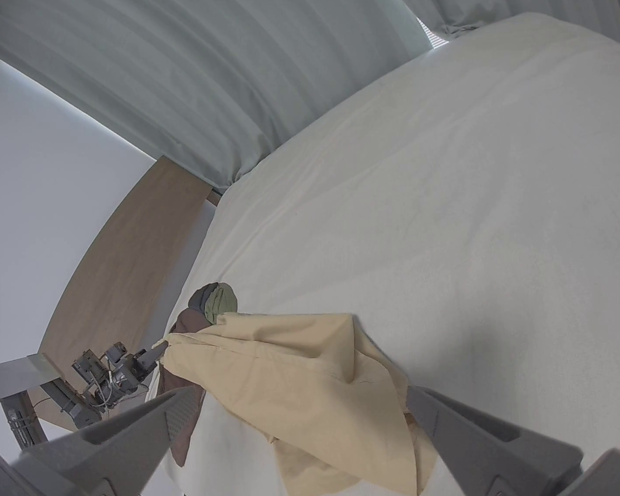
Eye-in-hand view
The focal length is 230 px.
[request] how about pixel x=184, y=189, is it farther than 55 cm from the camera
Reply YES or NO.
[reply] YES
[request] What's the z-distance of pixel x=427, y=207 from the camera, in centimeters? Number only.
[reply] 33.6
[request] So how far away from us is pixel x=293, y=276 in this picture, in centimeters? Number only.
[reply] 46.5
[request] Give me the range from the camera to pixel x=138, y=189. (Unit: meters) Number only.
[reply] 1.032
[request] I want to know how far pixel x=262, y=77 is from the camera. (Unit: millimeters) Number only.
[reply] 924
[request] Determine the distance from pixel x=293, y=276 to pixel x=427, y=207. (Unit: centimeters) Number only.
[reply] 28.3
